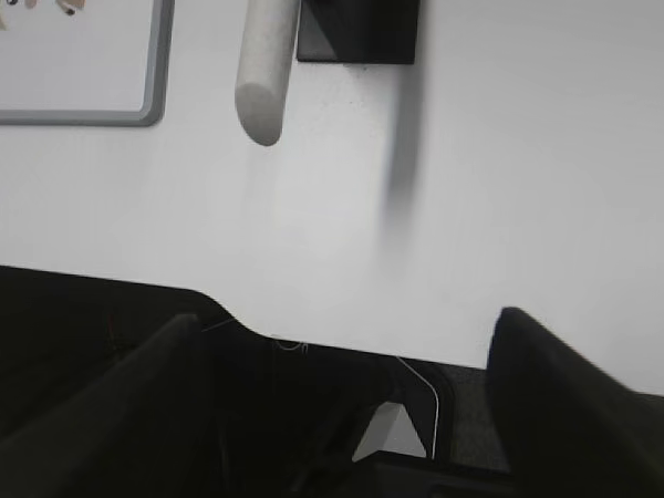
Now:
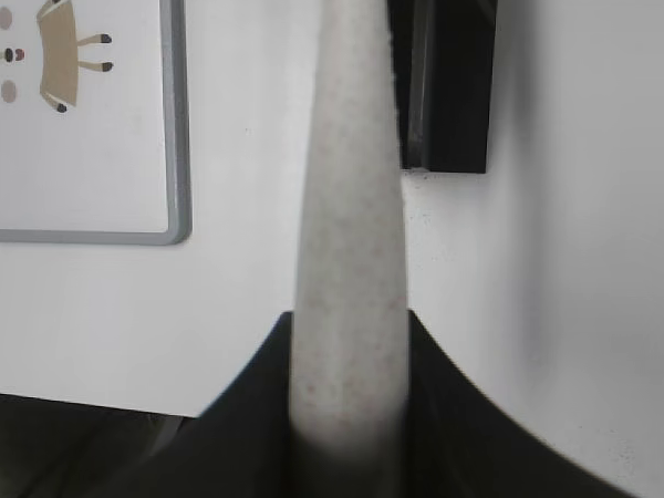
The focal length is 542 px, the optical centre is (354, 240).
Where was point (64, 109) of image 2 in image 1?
[72, 12]
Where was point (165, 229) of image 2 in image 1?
[140, 107]
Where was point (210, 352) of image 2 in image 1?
[166, 223]
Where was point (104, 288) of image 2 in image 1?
[82, 164]
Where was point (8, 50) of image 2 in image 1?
out of view
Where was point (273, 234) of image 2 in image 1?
[232, 117]
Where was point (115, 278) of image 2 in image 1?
[93, 155]
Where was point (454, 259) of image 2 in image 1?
[384, 139]
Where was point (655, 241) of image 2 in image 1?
[556, 122]
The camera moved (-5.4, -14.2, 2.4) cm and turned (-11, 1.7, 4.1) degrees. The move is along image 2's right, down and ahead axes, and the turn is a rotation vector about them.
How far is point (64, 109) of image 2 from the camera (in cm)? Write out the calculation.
Match in image 1: (72, 12)
Lens distortion: small
With the camera's turn undone = (72, 12) rotated by (11, -1.7, -4.1) degrees = (-2, -103)
Disparity in y = -103 - 109 = -212 px
Pixels from centre = -103 - 240 = -343 px
Depth = (focal length * move down - pixels from centre * move ahead) / disparity = (542 * (-14.2) - (-343) * 2.4) / (-212) = (-7696.4 - (-823.2)) / (-212) = -6873.2 / (-212) = 32.4 cm
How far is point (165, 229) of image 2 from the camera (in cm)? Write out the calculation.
Match in image 1: (140, 107)
Lens distortion: small
With the camera's turn undone = (140, 107) rotated by (11, -1.7, -4.1) degrees = (92, 5)
Disparity in y = 5 - 229 = -224 px
Pixels from centre = 5 - 240 = -235 px
Depth = (focal length * move down - pixels from centre * move ahead) / disparity = (542 * (-14.2) - (-235) * 2.4) / (-224) = (-7696.4 - (-564)) / (-224) = -7132.4 / (-224) = 31.8 cm
